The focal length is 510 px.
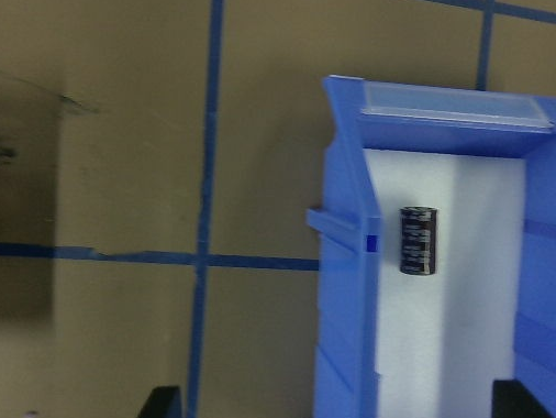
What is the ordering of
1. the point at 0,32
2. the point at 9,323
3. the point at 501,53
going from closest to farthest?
1. the point at 0,32
2. the point at 9,323
3. the point at 501,53

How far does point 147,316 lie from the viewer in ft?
1.34

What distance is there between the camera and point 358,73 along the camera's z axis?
41.6cm

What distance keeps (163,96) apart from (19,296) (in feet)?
0.60

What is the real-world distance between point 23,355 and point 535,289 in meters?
0.42

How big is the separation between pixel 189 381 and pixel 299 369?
0.301 feet

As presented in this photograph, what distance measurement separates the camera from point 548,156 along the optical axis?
0.42 meters

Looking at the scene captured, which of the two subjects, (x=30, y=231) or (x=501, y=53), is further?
(x=501, y=53)

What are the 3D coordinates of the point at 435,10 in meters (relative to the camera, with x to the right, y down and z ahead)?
(0.133, -0.168, 0.422)

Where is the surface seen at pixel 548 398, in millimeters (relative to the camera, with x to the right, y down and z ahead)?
(227, 159, 418)

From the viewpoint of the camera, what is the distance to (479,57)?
434 millimetres

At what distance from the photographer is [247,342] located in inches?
16.72

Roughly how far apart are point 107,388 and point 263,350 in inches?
4.97

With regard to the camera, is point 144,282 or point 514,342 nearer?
point 144,282

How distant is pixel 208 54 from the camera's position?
392 millimetres

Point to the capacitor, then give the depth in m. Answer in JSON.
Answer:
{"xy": [418, 241], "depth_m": 0.419}

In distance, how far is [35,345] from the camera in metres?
0.39

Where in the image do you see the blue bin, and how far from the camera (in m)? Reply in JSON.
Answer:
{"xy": [346, 306], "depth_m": 0.348}

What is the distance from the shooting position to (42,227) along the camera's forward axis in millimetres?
385
